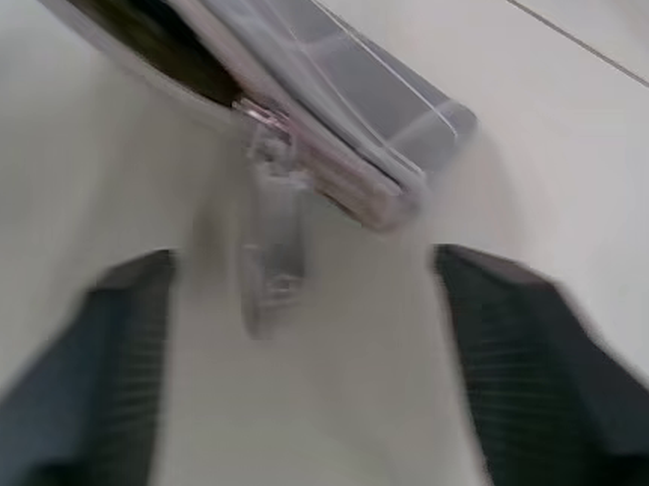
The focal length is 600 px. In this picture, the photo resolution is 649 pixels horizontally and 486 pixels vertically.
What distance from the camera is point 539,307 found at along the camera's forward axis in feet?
0.253

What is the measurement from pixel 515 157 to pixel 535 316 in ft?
0.495

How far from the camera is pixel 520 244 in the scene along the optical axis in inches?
7.50

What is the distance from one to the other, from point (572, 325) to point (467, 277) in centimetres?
2.1

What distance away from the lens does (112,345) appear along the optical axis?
2.74 inches

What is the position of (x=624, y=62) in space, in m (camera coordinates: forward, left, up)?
(0.249, -0.122, 0.074)

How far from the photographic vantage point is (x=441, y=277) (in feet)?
0.338

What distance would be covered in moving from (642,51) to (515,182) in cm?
10.0

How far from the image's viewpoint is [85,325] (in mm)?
72

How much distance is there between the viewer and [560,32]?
0.264 metres

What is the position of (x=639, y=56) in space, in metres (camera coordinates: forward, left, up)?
(0.251, -0.130, 0.077)

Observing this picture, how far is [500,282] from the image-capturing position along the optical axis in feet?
0.274

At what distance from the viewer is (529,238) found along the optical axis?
0.193m

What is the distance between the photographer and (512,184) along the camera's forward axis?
0.681ft

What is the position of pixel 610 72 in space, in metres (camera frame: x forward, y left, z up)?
(0.245, -0.115, 0.069)
